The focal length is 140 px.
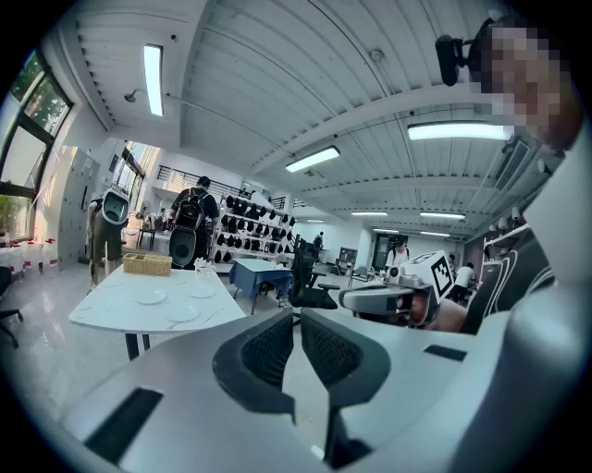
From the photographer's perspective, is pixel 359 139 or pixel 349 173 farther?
pixel 349 173

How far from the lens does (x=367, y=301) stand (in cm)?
16.3

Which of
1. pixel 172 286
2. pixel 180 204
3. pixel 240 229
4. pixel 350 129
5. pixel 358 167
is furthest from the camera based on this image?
pixel 240 229

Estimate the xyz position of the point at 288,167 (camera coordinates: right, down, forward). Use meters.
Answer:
(-0.148, -1.516, 2.745)

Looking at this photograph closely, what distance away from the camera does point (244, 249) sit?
3328 mm

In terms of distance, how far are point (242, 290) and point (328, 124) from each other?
280.6 cm

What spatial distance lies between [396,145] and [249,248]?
3760 millimetres

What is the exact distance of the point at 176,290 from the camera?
1.913 feet

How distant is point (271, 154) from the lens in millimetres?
2952

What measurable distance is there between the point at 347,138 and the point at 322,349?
9.052 feet

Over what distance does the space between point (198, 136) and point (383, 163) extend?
4014mm

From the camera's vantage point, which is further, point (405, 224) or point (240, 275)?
point (405, 224)

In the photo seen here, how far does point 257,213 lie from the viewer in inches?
139.51

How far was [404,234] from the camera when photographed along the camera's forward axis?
4716 mm

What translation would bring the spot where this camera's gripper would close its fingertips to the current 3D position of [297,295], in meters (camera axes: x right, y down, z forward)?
(0.019, 0.619, 1.494)

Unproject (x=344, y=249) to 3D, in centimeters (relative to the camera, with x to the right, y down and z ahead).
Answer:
(186.5, 40.1, 508.6)

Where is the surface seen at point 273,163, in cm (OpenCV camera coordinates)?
(-52.4, -183.9, 308.3)

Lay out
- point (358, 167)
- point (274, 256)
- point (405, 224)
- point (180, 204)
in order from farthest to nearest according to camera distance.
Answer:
point (405, 224), point (274, 256), point (358, 167), point (180, 204)

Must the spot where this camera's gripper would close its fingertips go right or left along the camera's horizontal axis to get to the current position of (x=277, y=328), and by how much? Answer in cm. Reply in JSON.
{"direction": "left", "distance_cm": 2.0}

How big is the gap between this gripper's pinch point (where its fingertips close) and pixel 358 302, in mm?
100

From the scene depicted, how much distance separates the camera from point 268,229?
3.73 m

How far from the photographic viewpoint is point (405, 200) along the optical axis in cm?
357.0

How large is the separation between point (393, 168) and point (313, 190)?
2.65 metres

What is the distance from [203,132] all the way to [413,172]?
453.4cm

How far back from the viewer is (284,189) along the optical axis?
178.33 inches

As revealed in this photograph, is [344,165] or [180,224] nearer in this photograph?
[180,224]

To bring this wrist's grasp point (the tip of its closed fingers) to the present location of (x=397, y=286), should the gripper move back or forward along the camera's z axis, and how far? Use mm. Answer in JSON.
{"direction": "forward", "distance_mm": 80}
